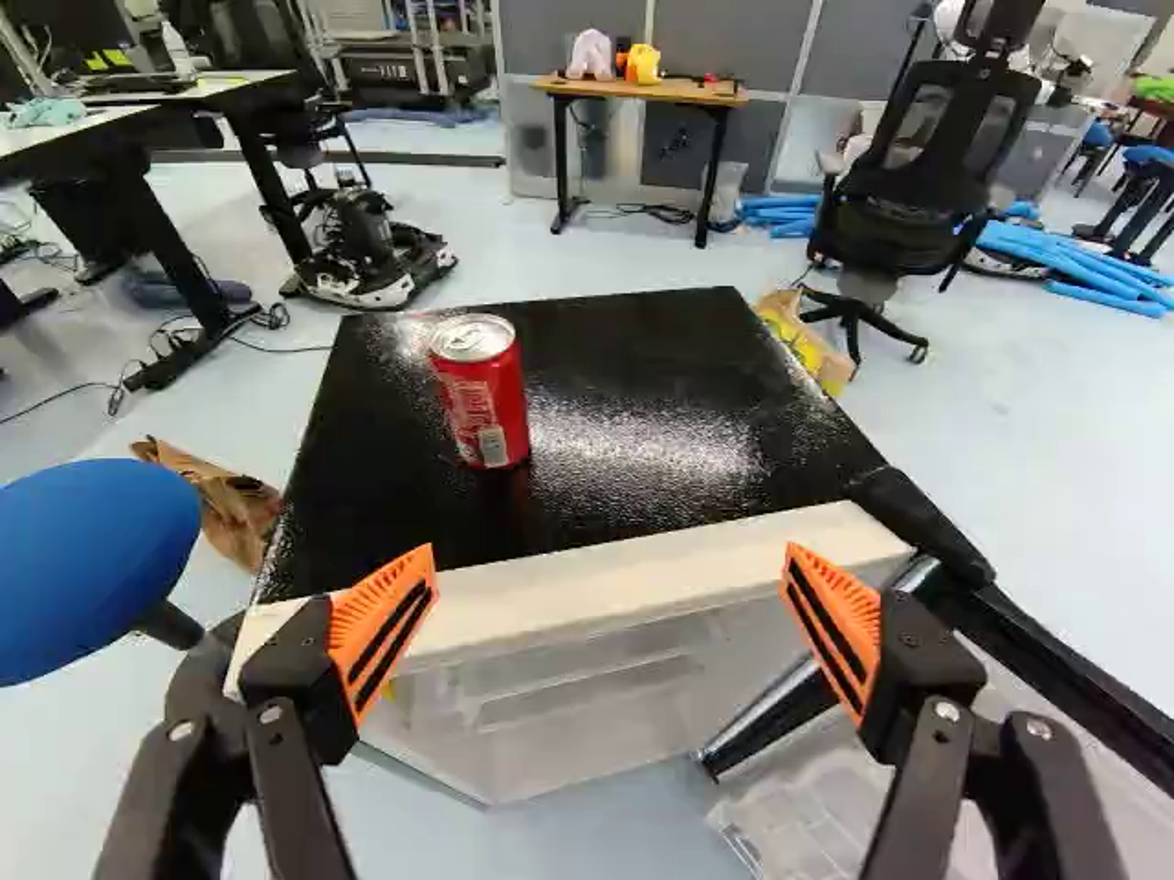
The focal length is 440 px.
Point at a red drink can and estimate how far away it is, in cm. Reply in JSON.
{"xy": [479, 393], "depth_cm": 28.3}
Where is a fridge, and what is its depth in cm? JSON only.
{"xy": [644, 395], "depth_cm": 40.8}
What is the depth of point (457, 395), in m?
0.285
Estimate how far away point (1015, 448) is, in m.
1.539
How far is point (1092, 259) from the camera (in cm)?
230.1
